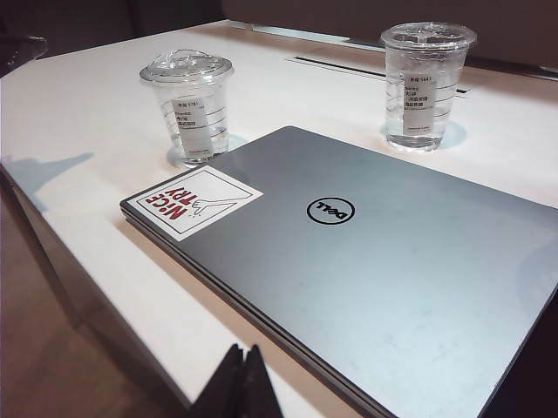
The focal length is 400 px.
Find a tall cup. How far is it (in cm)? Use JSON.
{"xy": [427, 51], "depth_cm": 38.9}
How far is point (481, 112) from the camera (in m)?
0.54
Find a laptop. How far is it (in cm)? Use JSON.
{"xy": [402, 276], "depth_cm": 26.4}
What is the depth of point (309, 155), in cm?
41.7
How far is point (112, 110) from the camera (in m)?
0.64
